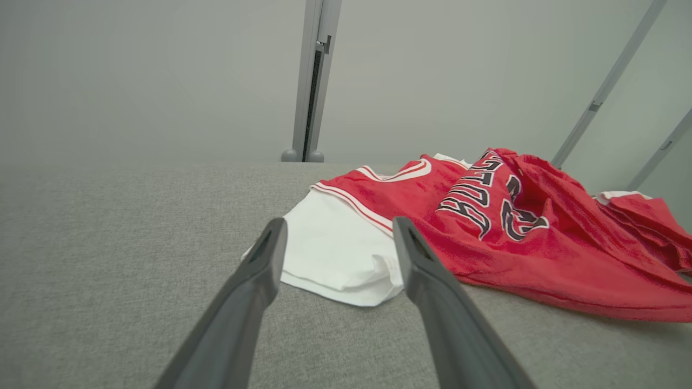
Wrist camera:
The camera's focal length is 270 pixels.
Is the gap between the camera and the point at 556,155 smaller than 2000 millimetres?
Yes.
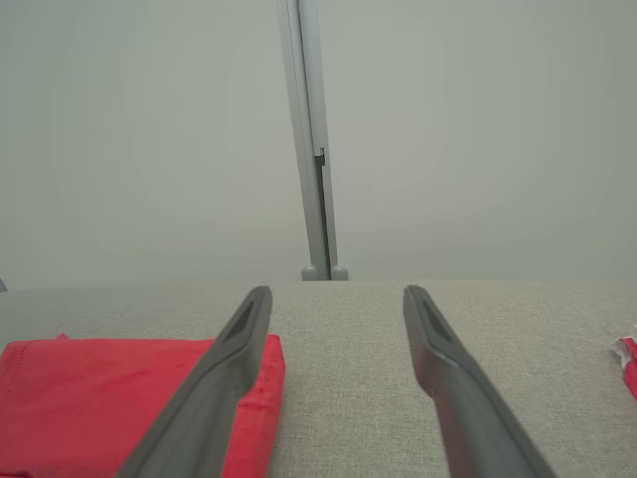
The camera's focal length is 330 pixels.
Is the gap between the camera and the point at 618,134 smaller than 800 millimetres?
Yes.
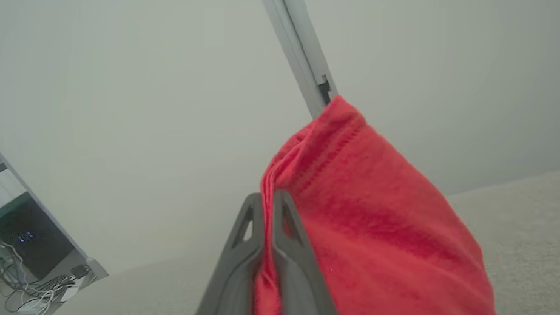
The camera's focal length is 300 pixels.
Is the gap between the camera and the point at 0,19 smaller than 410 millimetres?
No.
